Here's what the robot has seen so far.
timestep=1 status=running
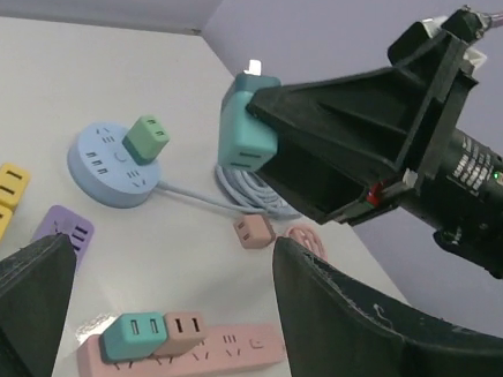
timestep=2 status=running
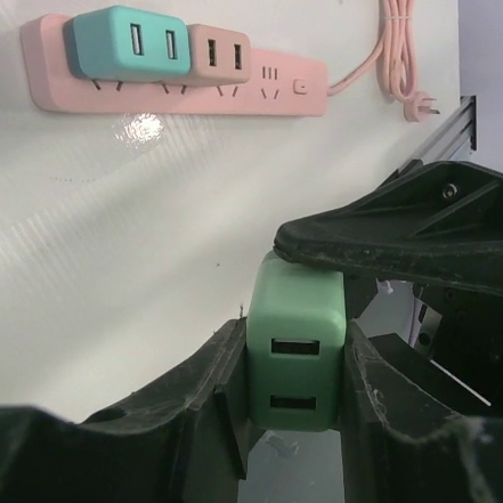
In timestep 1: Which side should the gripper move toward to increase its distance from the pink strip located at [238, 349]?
Left
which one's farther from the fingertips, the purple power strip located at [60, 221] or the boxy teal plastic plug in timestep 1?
The purple power strip
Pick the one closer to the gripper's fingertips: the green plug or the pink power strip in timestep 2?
The green plug
